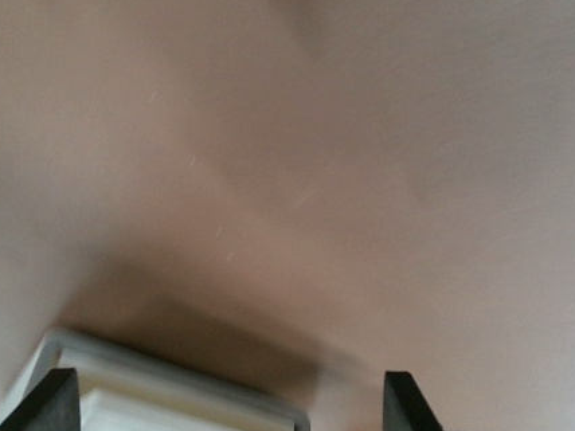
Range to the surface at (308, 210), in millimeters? 278 millimeters
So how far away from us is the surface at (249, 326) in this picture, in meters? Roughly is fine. 0.40 meters
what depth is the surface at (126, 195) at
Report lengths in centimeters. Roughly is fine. 29 centimeters
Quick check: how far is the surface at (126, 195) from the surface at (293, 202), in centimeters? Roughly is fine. 9 centimeters
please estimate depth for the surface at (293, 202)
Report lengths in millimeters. 274 millimeters
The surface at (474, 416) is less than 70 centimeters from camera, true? yes
